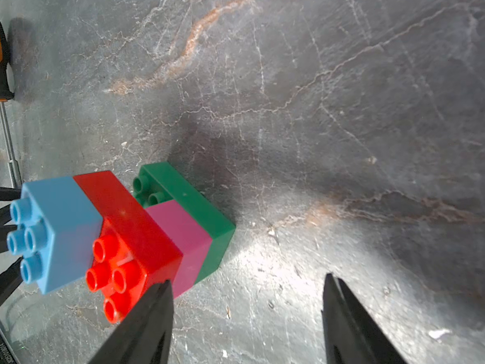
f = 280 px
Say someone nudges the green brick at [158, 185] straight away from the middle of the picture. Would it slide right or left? Left
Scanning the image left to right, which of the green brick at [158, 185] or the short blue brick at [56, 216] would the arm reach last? The green brick
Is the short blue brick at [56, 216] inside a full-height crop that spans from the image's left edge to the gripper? Yes
